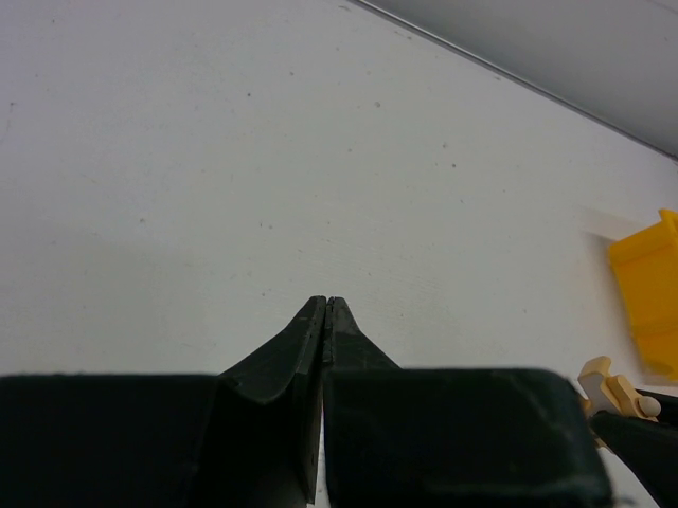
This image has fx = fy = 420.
Input: what is distance of the spot at (x=75, y=222) to the camera
Give it in m.
Output: 0.266m
Input: How far into the scene is the spot at (x=523, y=241), counting from the camera in m?
Output: 0.443m
Input: What's the depth of the spot at (x=4, y=334) in this frame in m?
Output: 0.227m
Input: What's the 3D distance the spot at (x=523, y=241) to the spot at (x=28, y=124) in m?
Output: 0.447m
Input: Check whether the spot at (x=443, y=151) lies at a greater depth than the spot at (x=64, y=75). Answer yes or no.
Output: Yes
Input: the depth at the spot at (x=282, y=383) in m?
Output: 0.073m
Input: Estimate the camera's range to the spot at (x=28, y=124). Give it in m.
Output: 0.279m
